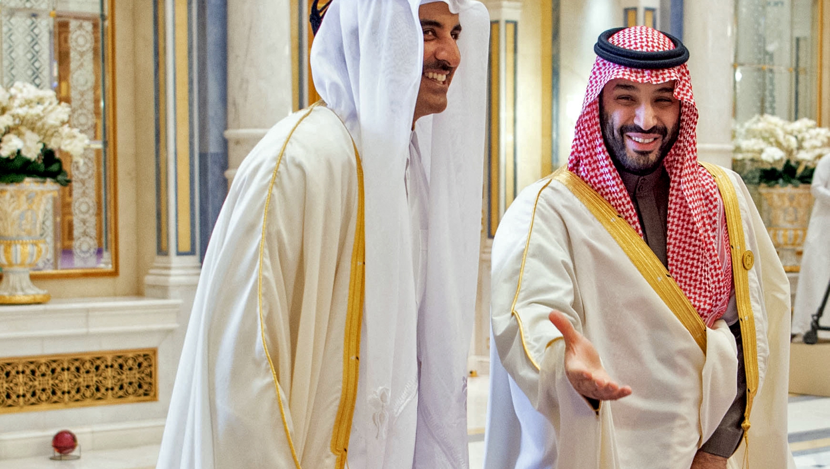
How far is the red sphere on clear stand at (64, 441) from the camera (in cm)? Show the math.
Edge pixels: (51, 441), (77, 441)
True span ≈ 13.1 cm
Span in the image = 77 − 51 = 26 px
Focal length ≈ 990 px
Depth = focal length × true span ÷ span in the image = 990 × 13.1 ÷ 26 = 498.8 cm
